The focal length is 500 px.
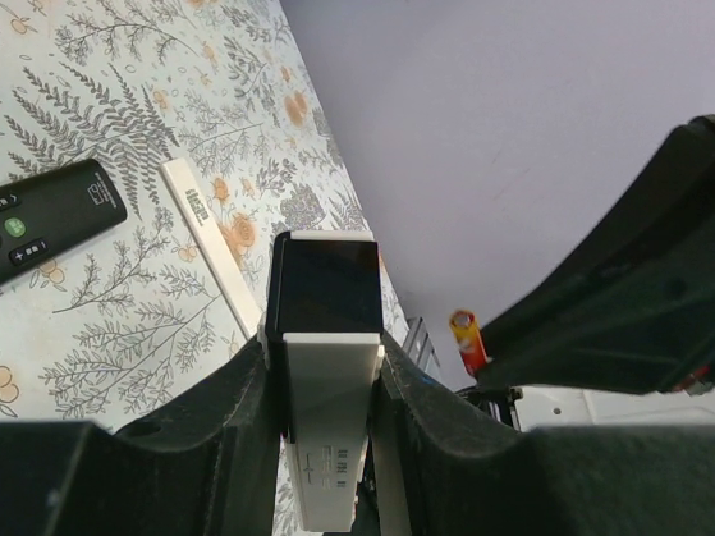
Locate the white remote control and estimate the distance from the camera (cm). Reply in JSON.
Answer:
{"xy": [322, 406], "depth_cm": 11.4}

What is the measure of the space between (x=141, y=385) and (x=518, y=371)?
0.652 feet

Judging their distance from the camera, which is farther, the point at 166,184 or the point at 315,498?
the point at 166,184

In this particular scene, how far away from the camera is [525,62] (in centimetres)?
66.7

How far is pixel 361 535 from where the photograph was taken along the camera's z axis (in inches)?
17.57

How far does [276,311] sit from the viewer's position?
0.097 metres

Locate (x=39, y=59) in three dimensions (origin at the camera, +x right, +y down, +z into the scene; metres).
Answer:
(-0.181, -0.119, 0.275)

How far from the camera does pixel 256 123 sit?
1.655ft

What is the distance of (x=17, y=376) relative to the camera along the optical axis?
0.693ft

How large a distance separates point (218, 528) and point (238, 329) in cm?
32.1

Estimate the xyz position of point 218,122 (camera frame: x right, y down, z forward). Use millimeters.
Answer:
(-122, -128, 435)

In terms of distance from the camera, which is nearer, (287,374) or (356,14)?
(287,374)

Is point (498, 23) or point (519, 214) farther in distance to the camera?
point (519, 214)

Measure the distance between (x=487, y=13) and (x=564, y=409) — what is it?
49.7cm

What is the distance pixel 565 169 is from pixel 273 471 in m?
0.685

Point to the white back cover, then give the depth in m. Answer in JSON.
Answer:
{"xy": [207, 239], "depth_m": 0.363}

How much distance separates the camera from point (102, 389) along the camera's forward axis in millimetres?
250

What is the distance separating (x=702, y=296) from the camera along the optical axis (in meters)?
0.178

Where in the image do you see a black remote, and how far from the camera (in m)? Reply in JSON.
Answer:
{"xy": [9, 227], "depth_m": 0.214}

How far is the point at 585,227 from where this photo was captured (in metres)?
0.715
